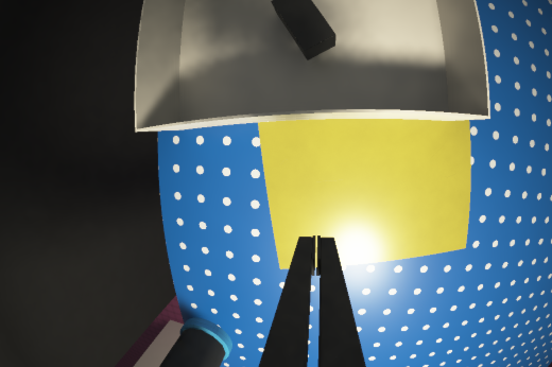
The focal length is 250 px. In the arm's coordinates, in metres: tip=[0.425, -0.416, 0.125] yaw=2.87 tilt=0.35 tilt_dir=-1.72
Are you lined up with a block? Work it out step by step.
Block: pixel (305, 22)
Where the gripper would land: (322, 192)
Error right in the picture ≈ -0.019 m
Error up in the picture ≈ 0.172 m
Picture right, in the arm's axes = (cos(yaw), sin(yaw)) = (cos(2.87), sin(2.87)) = (-0.963, 0.268)
Picture up, in the arm's axes = (-sin(yaw), cos(yaw)) = (-0.268, -0.963)
Move = error right · picture right + error up · picture up = -0.019 · (-0.963, 0.268) + 0.172 · (-0.268, -0.963) = (-0.028, -0.171) m
Target = tip + move = (0.425, -0.416) + (-0.028, -0.171) = (0.397, -0.587) m
Distance to move = √((-0.028)² + (-0.171)²) = 0.173 m
Lined up (within 0.02 m)? 0.173 ≥ 0.02, so no
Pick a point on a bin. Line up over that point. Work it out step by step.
Bin: pixel (256, 63)
Where the gripper would land: (322, 192)
Error right in the picture ≈ -0.075 m
Error up in the picture ≈ 0.141 m
Picture right, in the arm's axes = (cos(yaw), sin(yaw)) = (cos(2.87), sin(2.87)) = (-0.963, 0.268)
Picture up, in the arm's axes = (-sin(yaw), cos(yaw)) = (-0.268, -0.963)
Move = error right · picture right + error up · picture up = -0.075 · (-0.963, 0.268) + 0.141 · (-0.268, -0.963) = (0.034, -0.156) m
Target = tip + move = (0.425, -0.416) + (0.034, -0.156) = (0.459, -0.572) m
Distance to move = √(0.034² + (-0.156)²) = 0.160 m
Lined up before the move (within 0.02 m)? 0.160 ≥ 0.02, so no
